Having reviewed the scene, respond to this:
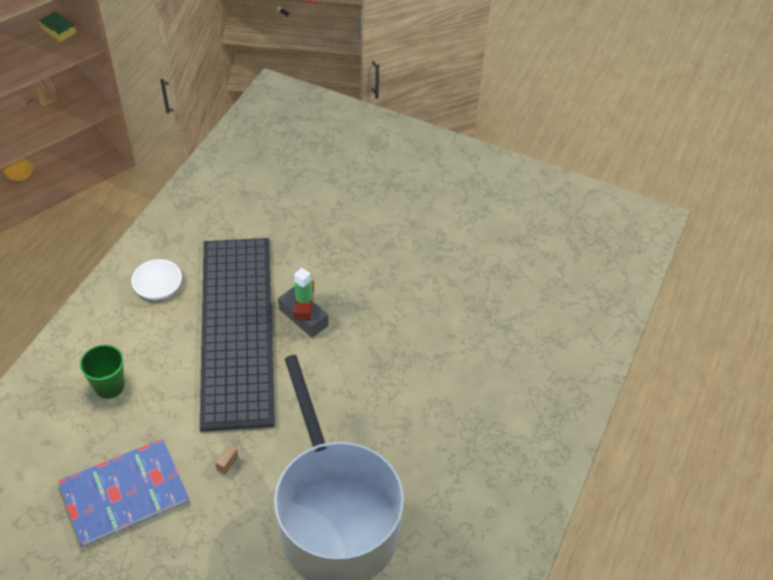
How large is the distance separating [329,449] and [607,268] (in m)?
0.72

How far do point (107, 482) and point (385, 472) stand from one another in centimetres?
46.5

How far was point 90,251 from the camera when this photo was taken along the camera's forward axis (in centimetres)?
306.8

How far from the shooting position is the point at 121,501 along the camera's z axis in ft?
5.62

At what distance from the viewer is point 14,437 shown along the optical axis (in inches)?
70.86

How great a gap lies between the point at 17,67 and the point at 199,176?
3.219ft

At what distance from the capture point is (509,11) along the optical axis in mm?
3844

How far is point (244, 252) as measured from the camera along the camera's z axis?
2.05 metres

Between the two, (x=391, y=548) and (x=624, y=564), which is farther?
(x=624, y=564)

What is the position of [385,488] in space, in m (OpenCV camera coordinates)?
(-0.002, 0.328, 1.719)

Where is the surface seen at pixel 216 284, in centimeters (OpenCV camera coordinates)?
(-32.6, -1.0, 200.4)

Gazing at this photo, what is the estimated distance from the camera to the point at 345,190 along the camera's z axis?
2188 millimetres

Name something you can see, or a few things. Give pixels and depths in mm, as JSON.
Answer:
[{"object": "cup", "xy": [104, 367], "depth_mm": 1866}, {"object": "pot", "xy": [336, 504], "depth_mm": 1732}]

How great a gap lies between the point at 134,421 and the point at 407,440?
0.48 m

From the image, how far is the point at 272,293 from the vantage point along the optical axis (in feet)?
6.60

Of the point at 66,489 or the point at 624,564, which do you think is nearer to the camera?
the point at 66,489

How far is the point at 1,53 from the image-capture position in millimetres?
2901

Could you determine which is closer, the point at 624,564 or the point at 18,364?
the point at 18,364
